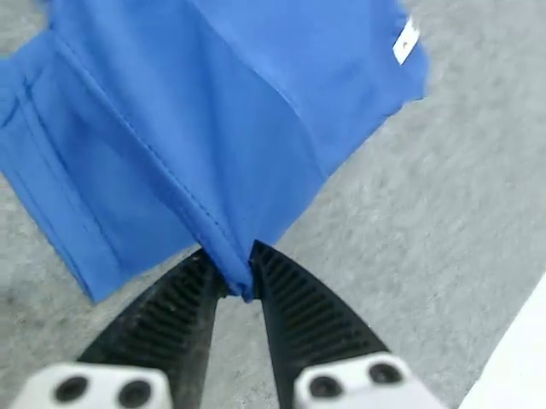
Query: The point at (254,360) or the point at (22,330): which one is farther away from the camera?
[A] the point at (22,330)
[B] the point at (254,360)
Result: B
Query: The point at (169,346) or the point at (359,259): which one is farther away from the camera?
[A] the point at (359,259)
[B] the point at (169,346)
Result: A
Query: The point at (381,385) or the point at (378,282): which one is farther away from the camera?
[A] the point at (381,385)
[B] the point at (378,282)
Result: B
Query: Say how far the point at (169,346) is from the point at (378,282).
[A] 24.8 cm
[B] 14.8 cm
Result: A
Query: How far into the scene is the point at (469,105), counting from the camera?
[A] 16.6 cm
[B] 32.0 cm
Result: B
